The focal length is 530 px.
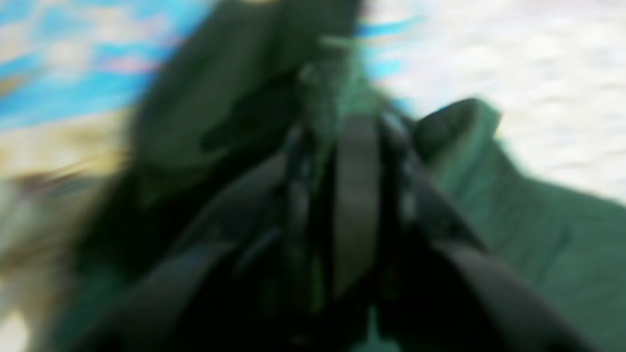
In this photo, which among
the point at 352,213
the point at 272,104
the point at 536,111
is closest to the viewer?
the point at 352,213

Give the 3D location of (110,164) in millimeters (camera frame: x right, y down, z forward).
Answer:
(-67, -4, 182)

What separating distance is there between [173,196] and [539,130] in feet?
0.475

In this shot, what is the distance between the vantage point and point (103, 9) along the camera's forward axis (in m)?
0.184

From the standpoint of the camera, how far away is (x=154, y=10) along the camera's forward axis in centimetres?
18.7

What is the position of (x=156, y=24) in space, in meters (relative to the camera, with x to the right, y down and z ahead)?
(-0.053, -0.052, 0.187)

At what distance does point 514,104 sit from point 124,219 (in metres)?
0.153

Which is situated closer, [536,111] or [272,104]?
[272,104]

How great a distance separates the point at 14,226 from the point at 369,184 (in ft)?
0.446

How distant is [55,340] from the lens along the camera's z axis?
179 mm

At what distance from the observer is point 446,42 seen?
0.671 feet

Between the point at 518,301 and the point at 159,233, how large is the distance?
0.131 m

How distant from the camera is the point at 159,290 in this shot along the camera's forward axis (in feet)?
0.247

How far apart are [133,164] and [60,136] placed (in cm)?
2.6

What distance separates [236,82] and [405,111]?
6.5cm

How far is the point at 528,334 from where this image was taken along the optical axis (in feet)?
0.209

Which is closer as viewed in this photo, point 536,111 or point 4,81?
point 4,81

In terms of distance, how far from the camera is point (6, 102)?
18.0cm

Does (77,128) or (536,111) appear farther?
(536,111)

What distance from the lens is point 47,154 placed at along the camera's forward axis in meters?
0.181

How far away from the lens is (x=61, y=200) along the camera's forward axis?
181mm

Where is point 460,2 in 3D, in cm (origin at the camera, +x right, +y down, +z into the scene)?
(5.8, -6.8, 20.6)

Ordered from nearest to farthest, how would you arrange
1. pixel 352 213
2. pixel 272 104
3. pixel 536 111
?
pixel 352 213
pixel 272 104
pixel 536 111
